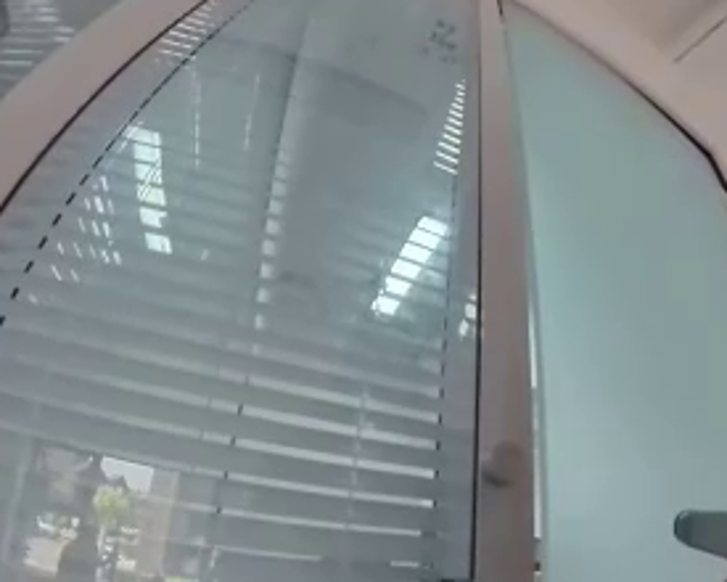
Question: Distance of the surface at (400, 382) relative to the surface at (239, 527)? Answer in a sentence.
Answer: Taking depth into account, the surface at (239, 527) and the surface at (400, 382) are 149 mm apart.

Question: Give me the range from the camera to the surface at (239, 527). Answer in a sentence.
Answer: The range from the camera to the surface at (239, 527) is 211 mm.

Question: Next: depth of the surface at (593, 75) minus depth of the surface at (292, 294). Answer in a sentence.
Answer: From the viewpoint, the surface at (593, 75) is farther than the surface at (292, 294) by approximately 660 mm.

